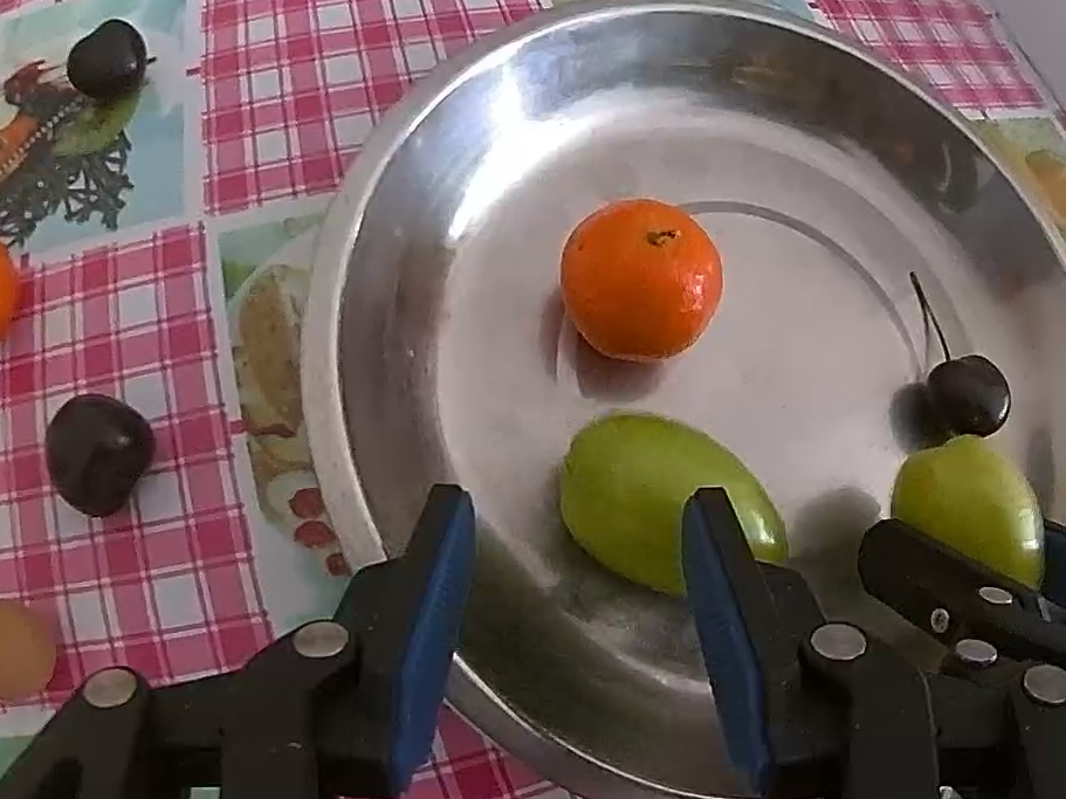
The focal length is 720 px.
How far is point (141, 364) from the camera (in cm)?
16.7
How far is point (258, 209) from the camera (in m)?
0.192
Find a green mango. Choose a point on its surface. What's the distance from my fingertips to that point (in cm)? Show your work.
Where the fingertips would meet: at (569, 502), depth ≈ 13.1 cm
Green mango: at (632, 470), depth ≈ 15.5 cm
Ahead = object depth - fingertip depth = 15.5 - 13.1 = 2.4 cm
Right of the fingertips ≈ 1.4 cm
Down from the fingertips ≈ 0.0 cm
Straight-line distance = sqrt(ahead^2 + right^2 + down^2) = sqrt(2.4^2 + 1.4^2 + 0.0^2) = 2.8 cm
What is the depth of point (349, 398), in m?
0.145
